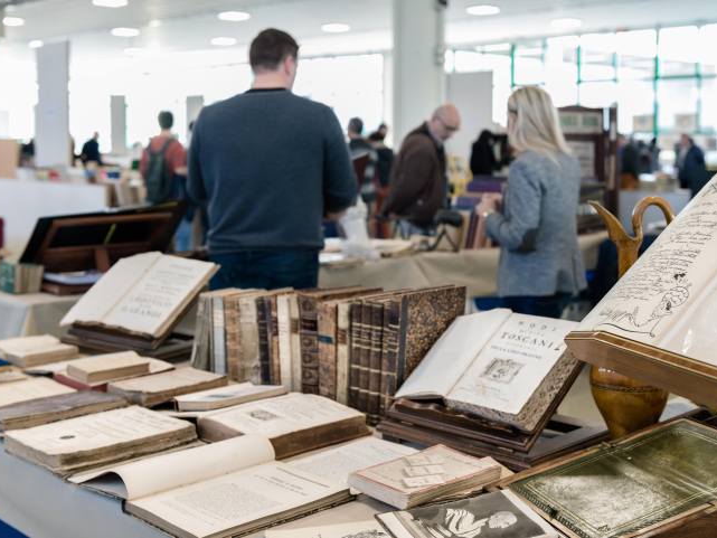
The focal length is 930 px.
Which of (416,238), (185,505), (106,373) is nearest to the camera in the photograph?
(185,505)

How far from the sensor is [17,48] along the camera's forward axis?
17.1m

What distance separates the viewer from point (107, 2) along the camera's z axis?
11814 mm

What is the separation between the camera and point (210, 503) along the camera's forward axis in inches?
51.1

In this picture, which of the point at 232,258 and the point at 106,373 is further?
the point at 232,258

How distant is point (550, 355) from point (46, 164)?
22.4ft

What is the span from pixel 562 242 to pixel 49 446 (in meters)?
2.32

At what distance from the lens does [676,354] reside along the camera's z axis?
986 millimetres

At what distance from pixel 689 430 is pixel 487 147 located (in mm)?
5919

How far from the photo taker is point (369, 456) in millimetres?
1515

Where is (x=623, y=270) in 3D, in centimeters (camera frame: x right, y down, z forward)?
(42, 0, 149)

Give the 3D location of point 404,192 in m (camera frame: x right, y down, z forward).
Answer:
(0.26, -0.44, 5.37)

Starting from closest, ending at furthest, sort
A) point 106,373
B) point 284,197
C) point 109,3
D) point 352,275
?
point 106,373 → point 284,197 → point 352,275 → point 109,3

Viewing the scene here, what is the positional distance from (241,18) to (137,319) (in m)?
11.5

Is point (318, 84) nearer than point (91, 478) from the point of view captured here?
No

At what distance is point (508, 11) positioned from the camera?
41.9 ft

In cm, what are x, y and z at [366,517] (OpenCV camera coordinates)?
(1, 34, 128)

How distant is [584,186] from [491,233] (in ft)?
5.67

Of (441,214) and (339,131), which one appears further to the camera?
(441,214)

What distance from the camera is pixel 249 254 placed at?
2836mm

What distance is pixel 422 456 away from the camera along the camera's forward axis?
1377 mm

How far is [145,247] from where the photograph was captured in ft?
10.6

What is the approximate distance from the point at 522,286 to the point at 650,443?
2.11m
